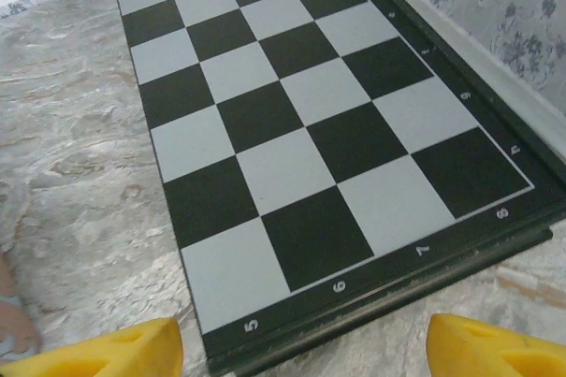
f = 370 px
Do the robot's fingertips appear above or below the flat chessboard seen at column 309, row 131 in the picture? below
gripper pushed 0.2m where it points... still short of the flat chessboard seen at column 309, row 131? no
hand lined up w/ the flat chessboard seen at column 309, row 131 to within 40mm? yes
